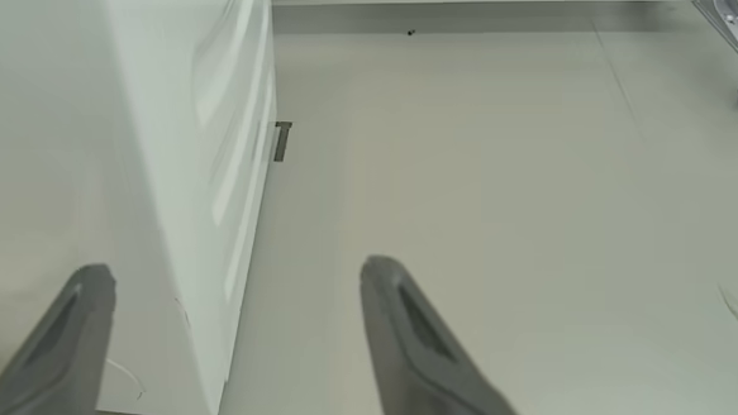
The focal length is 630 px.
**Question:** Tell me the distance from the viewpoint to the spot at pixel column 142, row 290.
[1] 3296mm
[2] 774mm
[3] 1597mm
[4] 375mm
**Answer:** [4]

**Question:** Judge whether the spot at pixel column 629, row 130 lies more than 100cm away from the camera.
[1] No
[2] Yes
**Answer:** [1]

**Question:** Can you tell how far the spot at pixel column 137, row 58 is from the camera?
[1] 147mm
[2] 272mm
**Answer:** [2]

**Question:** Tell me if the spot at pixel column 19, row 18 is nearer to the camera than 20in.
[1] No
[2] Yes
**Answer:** [2]

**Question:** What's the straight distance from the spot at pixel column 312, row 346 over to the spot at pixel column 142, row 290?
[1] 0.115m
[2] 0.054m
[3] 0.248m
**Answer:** [3]

